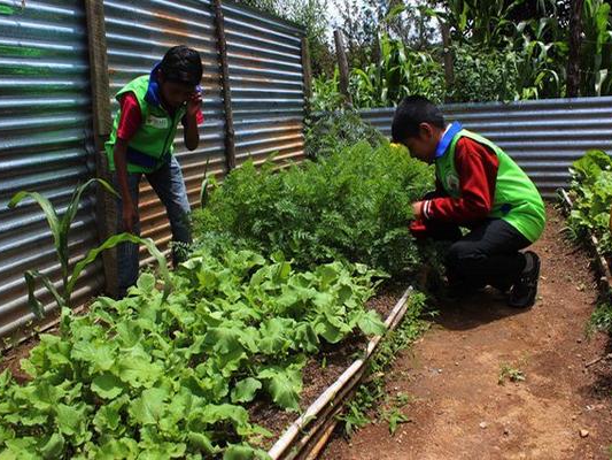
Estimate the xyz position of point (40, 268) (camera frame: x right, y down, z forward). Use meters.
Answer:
(-1.69, 0.24, 3.93)

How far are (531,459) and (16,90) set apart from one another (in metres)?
3.41

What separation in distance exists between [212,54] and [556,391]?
4.49 meters

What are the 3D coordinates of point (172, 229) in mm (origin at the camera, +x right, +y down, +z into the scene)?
(-937, -4, 4340)

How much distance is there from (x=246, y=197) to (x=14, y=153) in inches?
56.1

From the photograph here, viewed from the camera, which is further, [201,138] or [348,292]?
[201,138]

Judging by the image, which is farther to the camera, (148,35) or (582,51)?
(582,51)

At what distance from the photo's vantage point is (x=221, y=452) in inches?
81.8

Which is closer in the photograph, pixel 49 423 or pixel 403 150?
pixel 49 423

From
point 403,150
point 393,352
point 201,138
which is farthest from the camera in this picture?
point 201,138

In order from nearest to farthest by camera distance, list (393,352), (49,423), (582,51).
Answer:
(49,423)
(393,352)
(582,51)

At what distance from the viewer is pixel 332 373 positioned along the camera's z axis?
2.77m

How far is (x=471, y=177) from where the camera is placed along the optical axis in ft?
12.2

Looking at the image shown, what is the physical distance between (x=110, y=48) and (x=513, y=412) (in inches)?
143

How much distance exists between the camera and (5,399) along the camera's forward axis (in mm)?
2100

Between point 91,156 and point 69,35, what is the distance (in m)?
0.82

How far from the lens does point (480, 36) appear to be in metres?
8.54

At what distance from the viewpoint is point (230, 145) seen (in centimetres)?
620

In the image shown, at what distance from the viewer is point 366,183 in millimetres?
3776

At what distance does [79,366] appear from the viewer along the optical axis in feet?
7.25

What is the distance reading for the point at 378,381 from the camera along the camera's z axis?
9.99 ft

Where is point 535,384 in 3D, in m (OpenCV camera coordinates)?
(1.16, 0.78, 3.09)

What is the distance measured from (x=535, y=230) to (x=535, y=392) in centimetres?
129
